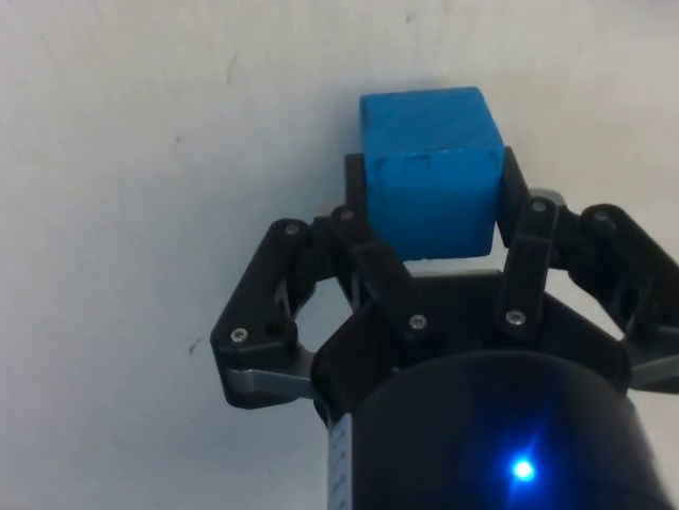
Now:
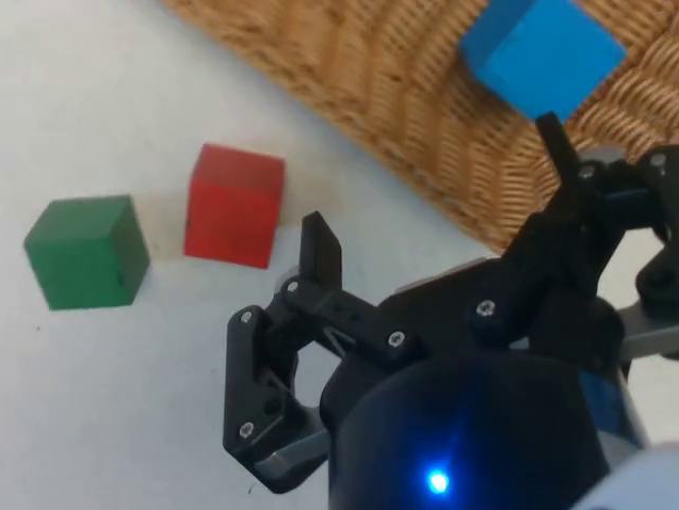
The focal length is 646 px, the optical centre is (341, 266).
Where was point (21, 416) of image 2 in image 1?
out of view
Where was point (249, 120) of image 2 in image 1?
out of view
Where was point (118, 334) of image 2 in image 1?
[57, 39]
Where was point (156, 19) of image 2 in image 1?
out of view
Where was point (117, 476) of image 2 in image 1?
[16, 290]
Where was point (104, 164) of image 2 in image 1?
out of view
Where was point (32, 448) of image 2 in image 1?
out of view
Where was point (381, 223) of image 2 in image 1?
out of view
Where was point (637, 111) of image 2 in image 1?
out of view
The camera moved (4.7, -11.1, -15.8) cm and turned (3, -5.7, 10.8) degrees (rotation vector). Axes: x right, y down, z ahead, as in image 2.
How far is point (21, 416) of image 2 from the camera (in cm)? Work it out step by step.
Match in image 1: out of view, so can't triangulate
Depth ≈ 50.9 cm
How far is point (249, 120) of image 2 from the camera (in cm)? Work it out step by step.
Match in image 1: out of view, so can't triangulate
Depth ≈ 37.8 cm
